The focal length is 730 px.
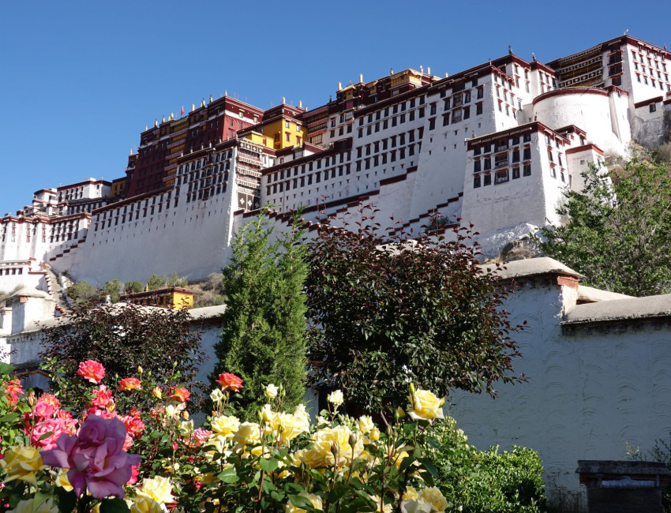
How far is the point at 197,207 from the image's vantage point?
57.4m

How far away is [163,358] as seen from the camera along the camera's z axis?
11516 mm

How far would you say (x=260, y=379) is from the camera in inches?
351

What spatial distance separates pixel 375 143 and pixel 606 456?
43.5 m

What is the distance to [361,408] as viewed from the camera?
9.21 m

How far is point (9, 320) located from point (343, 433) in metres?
18.6

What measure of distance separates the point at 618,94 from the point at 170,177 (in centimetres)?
3908

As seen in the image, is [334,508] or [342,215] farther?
[342,215]

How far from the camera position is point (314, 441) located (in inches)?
125

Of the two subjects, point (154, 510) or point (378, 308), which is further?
point (378, 308)

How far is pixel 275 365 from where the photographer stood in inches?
351

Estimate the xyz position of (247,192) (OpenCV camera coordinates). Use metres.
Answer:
(-6.70, -4.84, 55.88)

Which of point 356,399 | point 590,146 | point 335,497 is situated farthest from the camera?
point 590,146

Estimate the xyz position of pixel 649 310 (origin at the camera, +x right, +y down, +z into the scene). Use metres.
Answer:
(3.89, 0.67, 9.10)

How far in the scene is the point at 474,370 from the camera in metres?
9.02

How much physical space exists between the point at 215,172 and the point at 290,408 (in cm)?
5023

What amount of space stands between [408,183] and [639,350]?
37636 mm

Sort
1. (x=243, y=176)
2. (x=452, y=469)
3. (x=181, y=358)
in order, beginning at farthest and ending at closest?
(x=243, y=176)
(x=181, y=358)
(x=452, y=469)

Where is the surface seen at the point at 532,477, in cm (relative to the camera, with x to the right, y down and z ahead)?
(213, 239, 795)

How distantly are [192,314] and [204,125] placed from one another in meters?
56.8

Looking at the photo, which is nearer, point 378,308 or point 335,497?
point 335,497

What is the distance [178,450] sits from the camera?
4395mm

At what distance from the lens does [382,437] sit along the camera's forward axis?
3.55m
